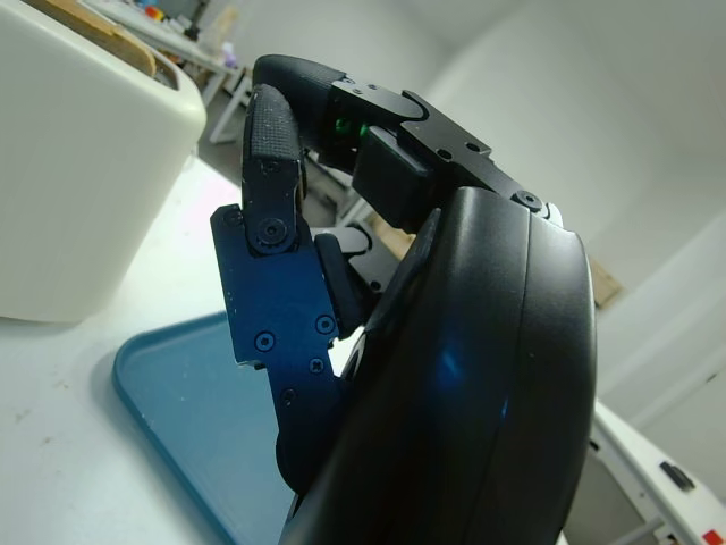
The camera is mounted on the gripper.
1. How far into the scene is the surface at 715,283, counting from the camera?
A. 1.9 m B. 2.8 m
B. 2.8 m
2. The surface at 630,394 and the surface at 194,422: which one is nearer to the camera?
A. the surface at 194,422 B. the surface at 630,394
A. the surface at 194,422
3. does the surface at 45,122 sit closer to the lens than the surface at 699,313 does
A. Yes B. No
A. Yes
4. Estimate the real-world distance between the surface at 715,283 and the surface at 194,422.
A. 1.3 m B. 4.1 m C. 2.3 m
B. 4.1 m
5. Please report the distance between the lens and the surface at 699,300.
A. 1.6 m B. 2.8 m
B. 2.8 m
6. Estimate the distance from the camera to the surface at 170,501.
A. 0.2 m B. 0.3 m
A. 0.2 m
